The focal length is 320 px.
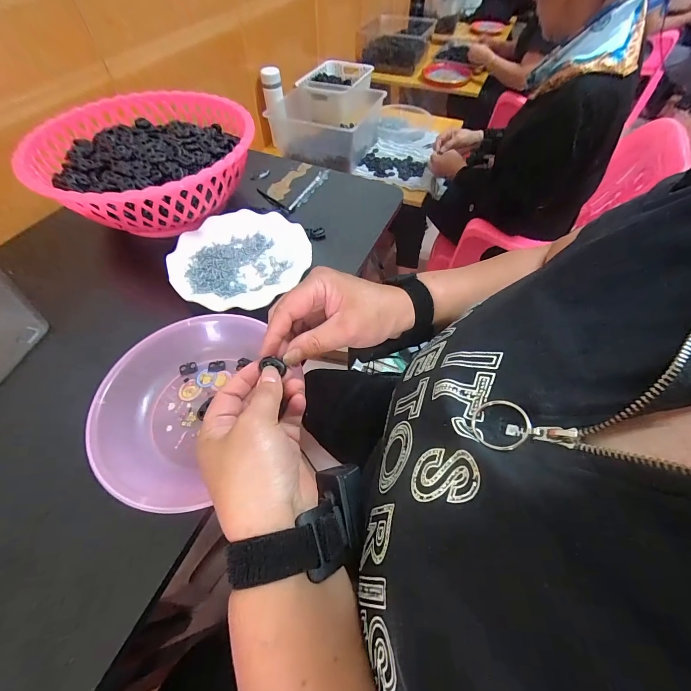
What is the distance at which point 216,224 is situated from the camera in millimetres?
469

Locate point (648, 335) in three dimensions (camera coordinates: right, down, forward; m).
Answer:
(0.149, -0.005, 0.159)

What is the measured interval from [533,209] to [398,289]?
30.91 inches

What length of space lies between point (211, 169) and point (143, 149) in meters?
0.109

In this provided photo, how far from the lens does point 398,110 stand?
1202 millimetres

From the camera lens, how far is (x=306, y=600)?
16.6 centimetres

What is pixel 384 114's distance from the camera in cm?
117.2

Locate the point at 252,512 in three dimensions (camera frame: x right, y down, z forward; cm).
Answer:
(-5.1, 9.2, 17.7)

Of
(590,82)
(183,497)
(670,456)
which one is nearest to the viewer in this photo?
(670,456)

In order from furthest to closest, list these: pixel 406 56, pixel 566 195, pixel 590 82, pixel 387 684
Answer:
pixel 406 56
pixel 566 195
pixel 590 82
pixel 387 684

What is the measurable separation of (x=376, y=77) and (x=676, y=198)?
1.518 meters

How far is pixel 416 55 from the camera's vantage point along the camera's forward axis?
4.562ft

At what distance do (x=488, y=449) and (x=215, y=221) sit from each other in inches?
18.30

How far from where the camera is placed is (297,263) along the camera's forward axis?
43.4 centimetres

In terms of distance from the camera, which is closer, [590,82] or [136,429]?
[136,429]

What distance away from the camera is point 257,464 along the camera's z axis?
0.189 metres

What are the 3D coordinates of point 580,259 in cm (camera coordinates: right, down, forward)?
(15.1, -5.6, 20.7)

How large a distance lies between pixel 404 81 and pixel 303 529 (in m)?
1.774

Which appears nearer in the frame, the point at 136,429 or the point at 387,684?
the point at 387,684

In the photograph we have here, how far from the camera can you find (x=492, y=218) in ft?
2.954

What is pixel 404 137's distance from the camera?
43.83 inches

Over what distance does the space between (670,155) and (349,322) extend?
107.8cm

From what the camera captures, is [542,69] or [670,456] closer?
[670,456]
